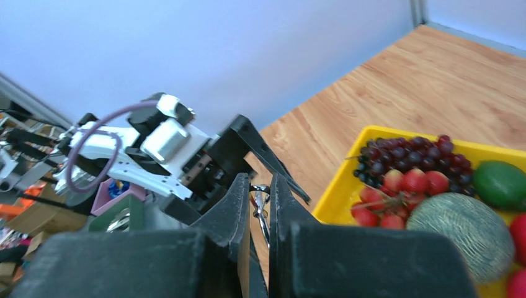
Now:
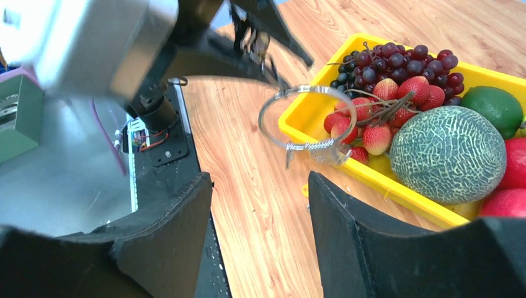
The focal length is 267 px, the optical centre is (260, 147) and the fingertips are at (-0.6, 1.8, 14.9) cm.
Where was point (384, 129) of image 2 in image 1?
[396, 217]
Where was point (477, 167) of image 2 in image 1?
[474, 254]
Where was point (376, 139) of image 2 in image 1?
[390, 227]
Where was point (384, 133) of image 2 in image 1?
[395, 222]
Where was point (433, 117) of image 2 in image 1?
[429, 208]
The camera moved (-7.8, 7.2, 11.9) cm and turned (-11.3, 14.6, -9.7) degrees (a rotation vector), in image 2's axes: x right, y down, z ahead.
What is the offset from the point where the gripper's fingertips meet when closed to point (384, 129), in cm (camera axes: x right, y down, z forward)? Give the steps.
Match in image 1: (396, 217)
Lens distortion: small
Without the rotation = (396, 217) rotated by (11.3, -14.6, 9.7) degrees = (308, 173)
Shift in x = 308 - 384 = -76 px
Pixels from centre = 308 - 260 = 48 px
Depth = (focal length * move right - pixels from centre * move ahead) / shift = (267 * (-7.8) - 48 * 11.9) / (-76) = (-2082.6 - 571.2) / (-76) = -2653.8 / (-76) = 34.9 cm
Right of the camera: about 16.4 cm
Down from the camera: about -2.4 cm
From the fingertips = (right, down, depth) - fingertips = (16.4, -2.4, 34.9) - (-0.6, 1.8, 14.9) = (17.0, -4.2, 20.0) cm
Between the fingers? no
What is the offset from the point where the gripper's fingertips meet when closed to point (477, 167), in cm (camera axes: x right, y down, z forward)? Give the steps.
Match in image 1: (474, 254)
Lens distortion: small
Without the rotation = (474, 254) rotated by (11.3, -14.6, 9.7) degrees = (359, 209)
Shift in x = 359 - 477 = -118 px
Pixels from centre = 359 - 260 = 99 px
Depth = (focal length * move right - pixels from centre * move ahead) / shift = (267 * (-7.8) - 99 * 11.9) / (-118) = (-2082.6 - 1178.1) / (-118) = -3260.7 / (-118) = 27.6 cm
Right of the camera: about 22.8 cm
Down from the camera: about 2.1 cm
From the fingertips = (right, down, depth) - fingertips = (22.8, 2.1, 27.6) - (-0.6, 1.8, 14.9) = (23.4, 0.3, 12.7) cm
Between the fingers? no
